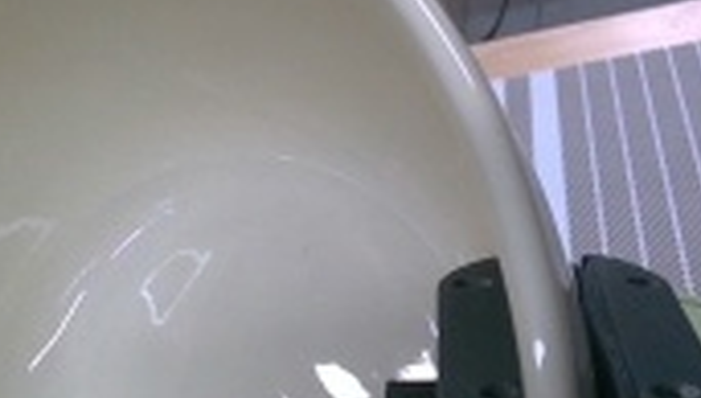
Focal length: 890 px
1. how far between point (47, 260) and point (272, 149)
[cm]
5.3
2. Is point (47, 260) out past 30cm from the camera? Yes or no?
No
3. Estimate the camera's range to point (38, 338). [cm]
18.6
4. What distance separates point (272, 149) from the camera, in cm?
17.1
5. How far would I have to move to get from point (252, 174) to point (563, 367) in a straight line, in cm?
10.6
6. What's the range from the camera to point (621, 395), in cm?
7.2
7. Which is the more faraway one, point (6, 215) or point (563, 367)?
point (6, 215)
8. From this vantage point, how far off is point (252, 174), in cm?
17.3
